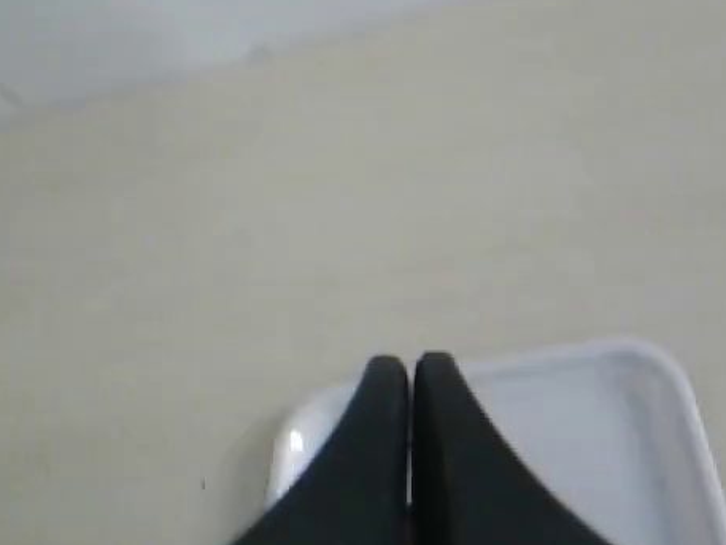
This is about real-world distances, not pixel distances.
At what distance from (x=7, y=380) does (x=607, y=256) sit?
0.380 metres

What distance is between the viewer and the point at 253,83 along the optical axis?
0.665 m

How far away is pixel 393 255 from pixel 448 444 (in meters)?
0.400

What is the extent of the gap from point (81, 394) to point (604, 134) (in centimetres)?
36.4

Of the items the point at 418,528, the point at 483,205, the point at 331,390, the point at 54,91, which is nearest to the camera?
the point at 418,528

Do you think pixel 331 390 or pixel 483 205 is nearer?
pixel 331 390

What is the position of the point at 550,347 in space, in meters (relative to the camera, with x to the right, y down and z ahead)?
(0.098, 0.039, 0.411)

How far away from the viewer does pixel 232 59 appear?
0.631 metres

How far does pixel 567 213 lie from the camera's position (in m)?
0.465

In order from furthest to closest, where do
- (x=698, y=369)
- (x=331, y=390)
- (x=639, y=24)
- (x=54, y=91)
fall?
(x=54, y=91) → (x=639, y=24) → (x=331, y=390) → (x=698, y=369)

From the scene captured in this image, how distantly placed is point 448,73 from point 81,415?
34.6 centimetres

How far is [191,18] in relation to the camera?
1.962ft

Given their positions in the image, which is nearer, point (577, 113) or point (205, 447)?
point (205, 447)

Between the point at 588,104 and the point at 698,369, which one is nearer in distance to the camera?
the point at 698,369

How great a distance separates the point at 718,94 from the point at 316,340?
0.299 meters

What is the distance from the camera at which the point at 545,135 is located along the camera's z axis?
51.4 cm

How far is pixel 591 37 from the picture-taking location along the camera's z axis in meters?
0.565

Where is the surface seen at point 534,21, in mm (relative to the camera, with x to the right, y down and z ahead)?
(135, -198, 599)

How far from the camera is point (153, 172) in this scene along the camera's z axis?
2.046ft

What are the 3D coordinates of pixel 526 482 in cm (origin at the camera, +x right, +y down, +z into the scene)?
(1.7, 2.2, 8.3)

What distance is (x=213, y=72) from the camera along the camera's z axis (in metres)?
0.665

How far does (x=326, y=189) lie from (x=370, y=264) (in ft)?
0.279

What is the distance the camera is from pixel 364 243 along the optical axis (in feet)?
1.648
